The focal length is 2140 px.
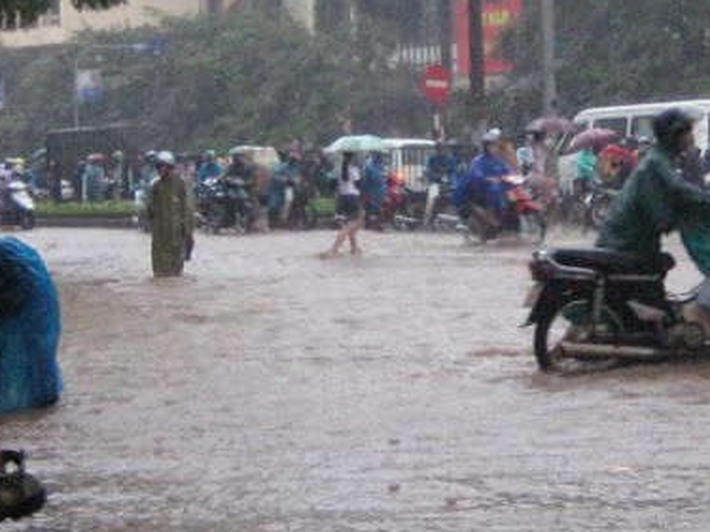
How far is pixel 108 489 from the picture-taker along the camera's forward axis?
8886 mm

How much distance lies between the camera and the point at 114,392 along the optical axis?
12702mm

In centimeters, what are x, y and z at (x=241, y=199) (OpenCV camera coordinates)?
(-195, -115, 3750)

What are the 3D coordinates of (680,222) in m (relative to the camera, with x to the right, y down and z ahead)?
(1.88, -0.25, 12.27)

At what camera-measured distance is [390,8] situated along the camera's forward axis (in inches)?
2224

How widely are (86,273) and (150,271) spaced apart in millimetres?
751

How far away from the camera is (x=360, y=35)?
5900cm

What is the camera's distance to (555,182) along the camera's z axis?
110 feet

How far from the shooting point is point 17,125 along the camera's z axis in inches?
2877

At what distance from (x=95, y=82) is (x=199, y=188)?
24.2 meters

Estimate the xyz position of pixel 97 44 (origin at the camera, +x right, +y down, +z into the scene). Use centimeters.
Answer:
(-803, -697, 6843)

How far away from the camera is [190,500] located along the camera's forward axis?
8500mm

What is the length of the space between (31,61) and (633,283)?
64331 mm

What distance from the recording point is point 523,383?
483 inches

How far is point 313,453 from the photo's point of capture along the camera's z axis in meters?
9.66

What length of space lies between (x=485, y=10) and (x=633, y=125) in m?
20.3

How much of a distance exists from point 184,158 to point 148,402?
142 feet
